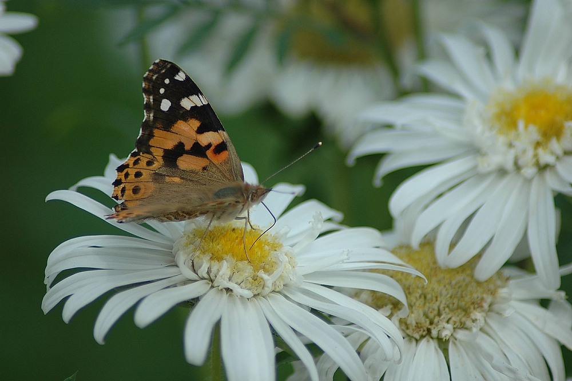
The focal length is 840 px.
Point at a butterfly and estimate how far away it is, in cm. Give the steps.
Location: (181, 157)
Edge pixels: (158, 59), (194, 218)
Size in pixels = sqrt((194 - 158)^2 + (218 - 59)^2) = 163 px
Physical size ≈ 3.1 cm
Distance = focal length * physical size / size in pixels = 840 * 3.1 / 163 = 16.0 cm
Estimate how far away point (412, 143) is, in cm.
18.5
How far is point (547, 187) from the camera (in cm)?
16.5
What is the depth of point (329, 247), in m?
0.164
